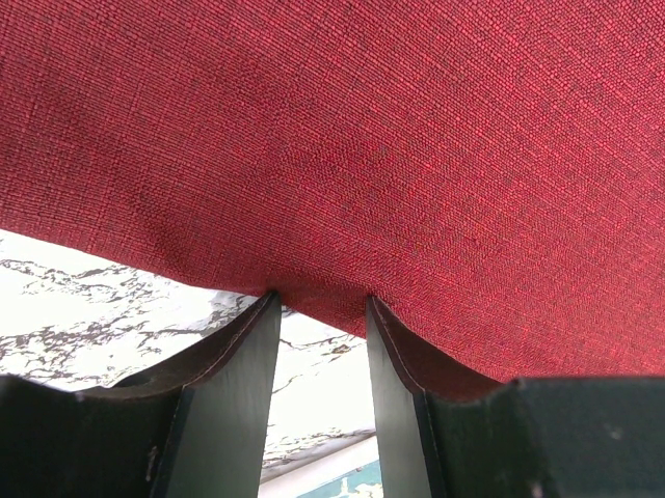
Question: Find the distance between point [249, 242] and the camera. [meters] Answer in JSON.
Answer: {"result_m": 0.137}

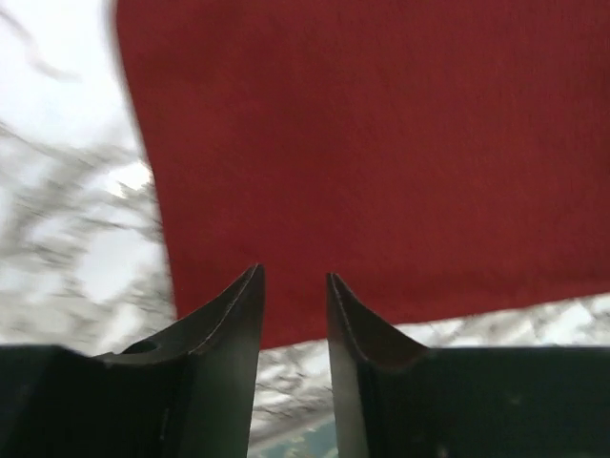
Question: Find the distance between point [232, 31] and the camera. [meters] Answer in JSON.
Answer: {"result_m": 0.198}

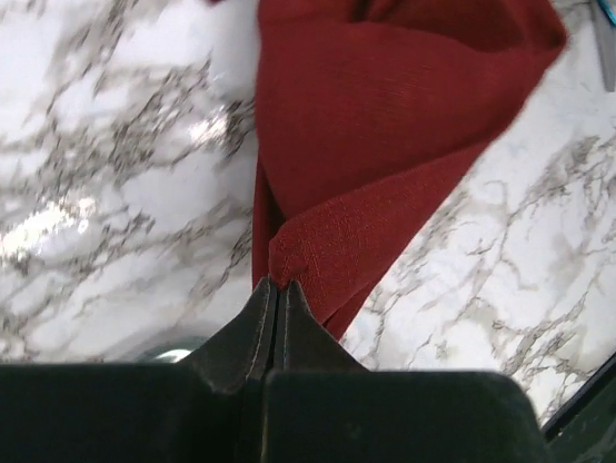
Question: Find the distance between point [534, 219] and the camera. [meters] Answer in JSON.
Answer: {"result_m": 0.387}

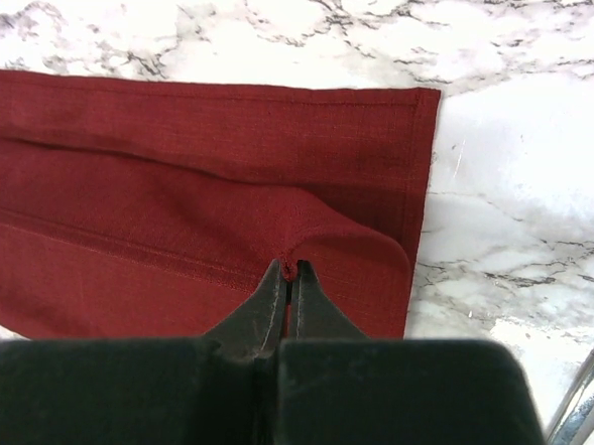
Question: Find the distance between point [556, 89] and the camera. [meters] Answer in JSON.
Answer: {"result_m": 0.168}

